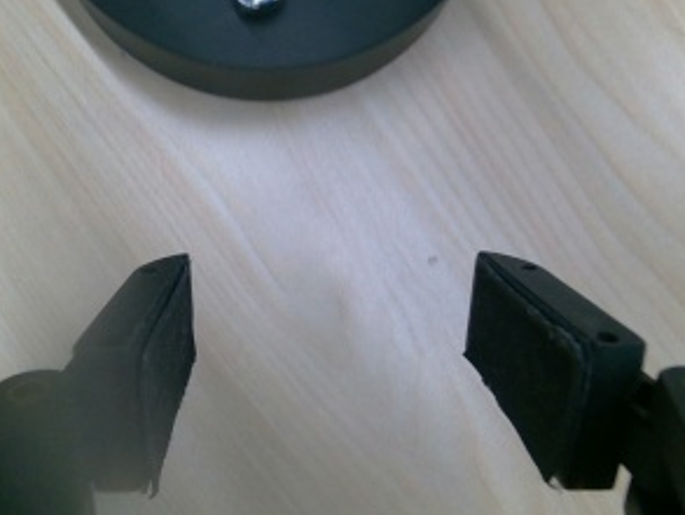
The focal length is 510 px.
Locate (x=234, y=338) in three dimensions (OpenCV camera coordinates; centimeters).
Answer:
(-3.7, 2.8, 17.2)

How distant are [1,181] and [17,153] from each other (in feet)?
0.036

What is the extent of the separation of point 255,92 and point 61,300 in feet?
0.316

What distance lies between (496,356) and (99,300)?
130 millimetres

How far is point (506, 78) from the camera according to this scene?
0.631 ft

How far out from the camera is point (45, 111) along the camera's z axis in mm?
163

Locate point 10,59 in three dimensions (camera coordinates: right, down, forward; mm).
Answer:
(-114, -68, 162)

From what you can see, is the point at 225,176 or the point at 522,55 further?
the point at 522,55

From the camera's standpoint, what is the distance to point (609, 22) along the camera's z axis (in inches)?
7.85

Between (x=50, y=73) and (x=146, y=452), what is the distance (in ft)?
0.493

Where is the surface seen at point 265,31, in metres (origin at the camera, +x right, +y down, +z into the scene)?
(-0.027, -0.079, 0.176)

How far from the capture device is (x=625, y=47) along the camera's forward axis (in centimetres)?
20.0

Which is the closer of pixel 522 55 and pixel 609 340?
pixel 609 340

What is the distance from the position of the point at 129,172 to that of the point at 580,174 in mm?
162

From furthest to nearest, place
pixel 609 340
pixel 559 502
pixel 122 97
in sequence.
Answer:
pixel 559 502 → pixel 122 97 → pixel 609 340

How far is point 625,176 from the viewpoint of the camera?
0.198 metres

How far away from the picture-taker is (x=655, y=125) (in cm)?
20.1

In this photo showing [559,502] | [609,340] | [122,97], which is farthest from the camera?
[559,502]

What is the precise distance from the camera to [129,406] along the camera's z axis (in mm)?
66

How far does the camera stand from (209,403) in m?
0.169

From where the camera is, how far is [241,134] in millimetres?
174

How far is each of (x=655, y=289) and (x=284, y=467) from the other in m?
0.149
